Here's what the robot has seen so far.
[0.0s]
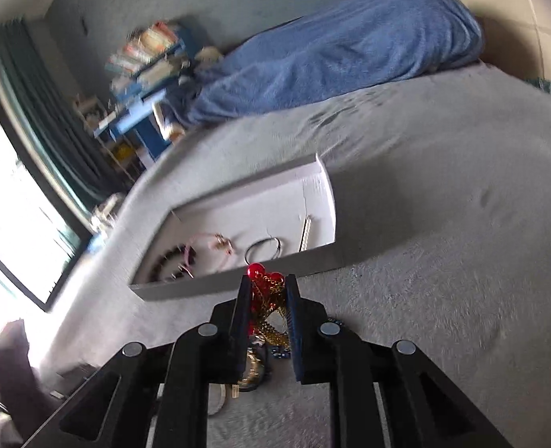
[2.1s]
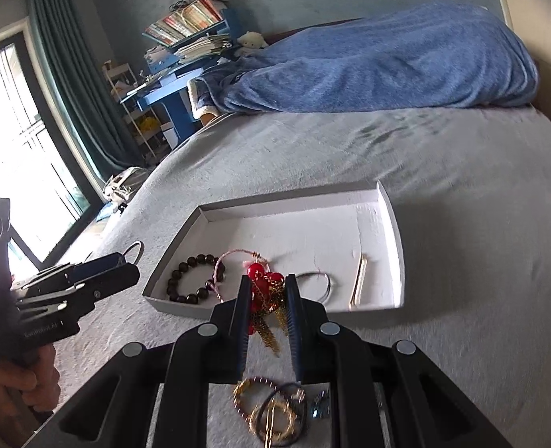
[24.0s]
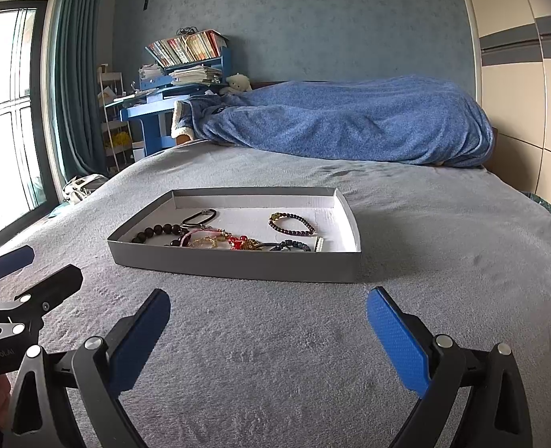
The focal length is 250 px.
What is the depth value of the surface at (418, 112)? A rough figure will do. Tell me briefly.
Estimated at 759 mm.
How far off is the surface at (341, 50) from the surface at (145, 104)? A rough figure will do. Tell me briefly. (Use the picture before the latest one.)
Looks like 1326 mm.
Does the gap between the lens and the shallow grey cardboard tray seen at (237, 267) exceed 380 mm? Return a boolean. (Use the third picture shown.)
False
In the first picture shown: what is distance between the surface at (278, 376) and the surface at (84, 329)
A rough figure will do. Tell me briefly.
About 387 mm, straight-line.
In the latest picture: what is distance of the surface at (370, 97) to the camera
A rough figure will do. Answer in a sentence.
The depth is 914 mm.
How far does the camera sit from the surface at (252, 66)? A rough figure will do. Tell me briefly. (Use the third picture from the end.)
Estimated at 861 mm.
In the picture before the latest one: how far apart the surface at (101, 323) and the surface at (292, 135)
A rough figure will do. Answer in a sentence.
I get 608 mm.
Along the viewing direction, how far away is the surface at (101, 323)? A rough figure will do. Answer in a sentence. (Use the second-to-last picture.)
I'd estimate 288 mm.
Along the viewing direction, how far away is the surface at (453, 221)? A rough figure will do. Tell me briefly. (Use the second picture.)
Looks like 256 mm.
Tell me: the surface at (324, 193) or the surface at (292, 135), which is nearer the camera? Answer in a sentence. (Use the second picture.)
The nearer one is the surface at (324, 193).
